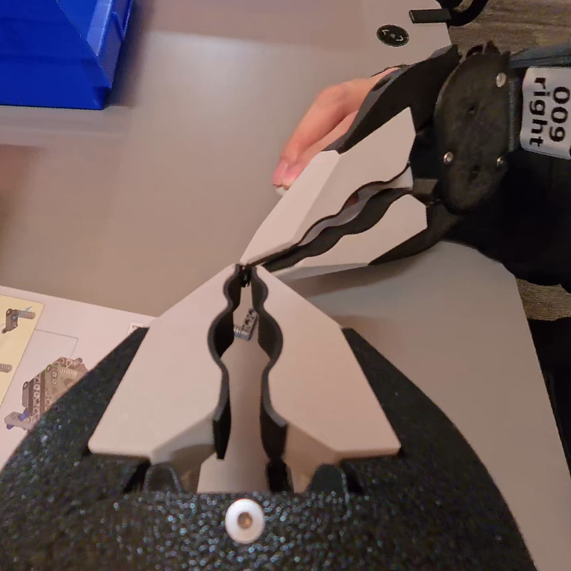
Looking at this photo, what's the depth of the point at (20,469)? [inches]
approx. 2.1 inches
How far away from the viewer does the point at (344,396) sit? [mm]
approx. 77 millimeters
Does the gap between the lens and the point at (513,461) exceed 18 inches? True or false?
false
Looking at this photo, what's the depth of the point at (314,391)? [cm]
approx. 7.7 centimeters
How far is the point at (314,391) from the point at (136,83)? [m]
approx. 0.354 meters
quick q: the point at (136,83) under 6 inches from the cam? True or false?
false
